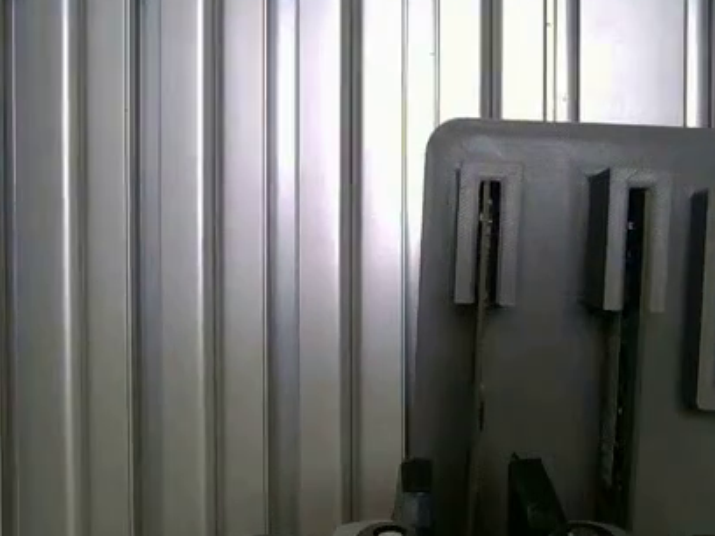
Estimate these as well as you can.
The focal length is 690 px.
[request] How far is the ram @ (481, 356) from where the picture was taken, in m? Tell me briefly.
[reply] Looking through the camera, the ram @ (481, 356) is about 0.180 m away.
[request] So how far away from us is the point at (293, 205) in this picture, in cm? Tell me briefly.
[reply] The distance from the camera to the point at (293, 205) is 20.1 cm.
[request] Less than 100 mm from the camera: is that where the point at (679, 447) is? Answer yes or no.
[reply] No
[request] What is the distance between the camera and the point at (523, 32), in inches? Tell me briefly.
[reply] Looking through the camera, the point at (523, 32) is about 7.6 in away.
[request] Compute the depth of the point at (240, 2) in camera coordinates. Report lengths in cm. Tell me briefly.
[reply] The point at (240, 2) lies at roughly 20.2 cm from the camera.
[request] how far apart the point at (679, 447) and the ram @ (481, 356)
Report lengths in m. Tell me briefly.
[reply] Taking depth into account, the point at (679, 447) and the ram @ (481, 356) are 0.061 m apart.
